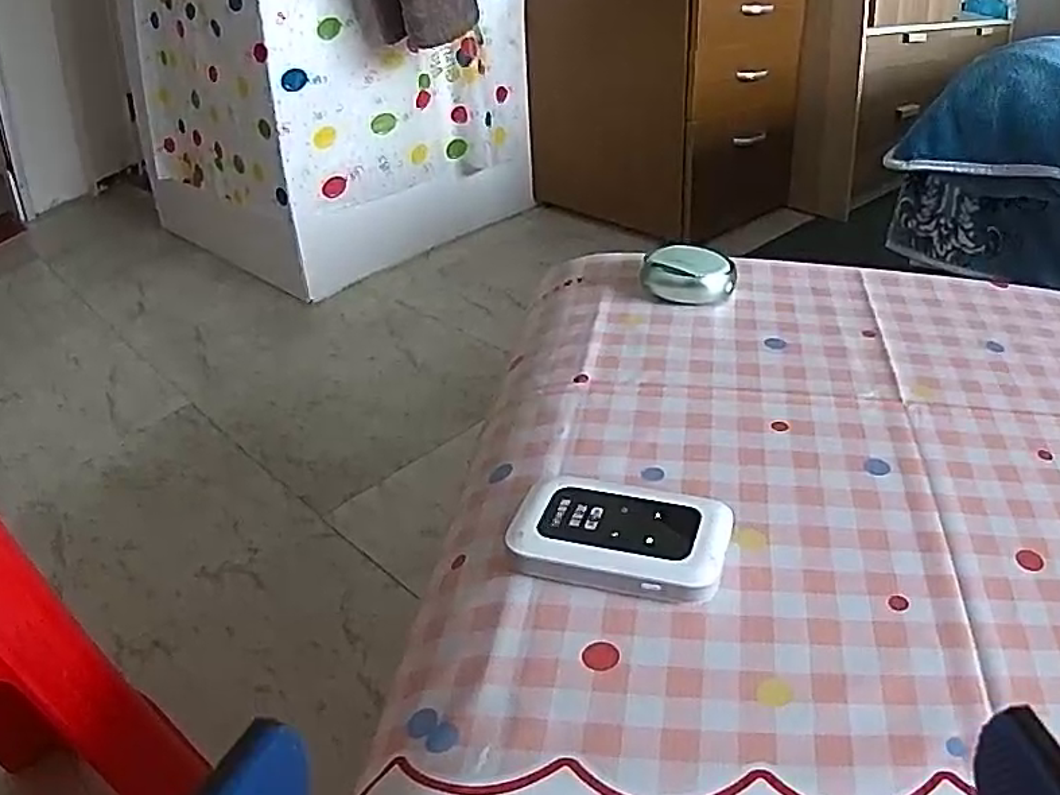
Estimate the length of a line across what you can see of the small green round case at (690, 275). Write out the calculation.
Actual size ≈ 6.7 cm
Edge pixels: (640, 275), (736, 275)
Apparent size = 736 - 640 = 96 px
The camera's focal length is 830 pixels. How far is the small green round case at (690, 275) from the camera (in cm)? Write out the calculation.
Depth = focal length · actual size / apparent size = 830 · 6.7 / 96 = 57.9 cm
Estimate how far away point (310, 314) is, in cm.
147.8
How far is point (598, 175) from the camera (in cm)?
168.0
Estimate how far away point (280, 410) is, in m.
1.238
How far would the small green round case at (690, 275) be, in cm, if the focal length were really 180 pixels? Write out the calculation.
Depth = focal length · actual size / apparent size = 180 · 6.7 / 96 = 12.6 cm
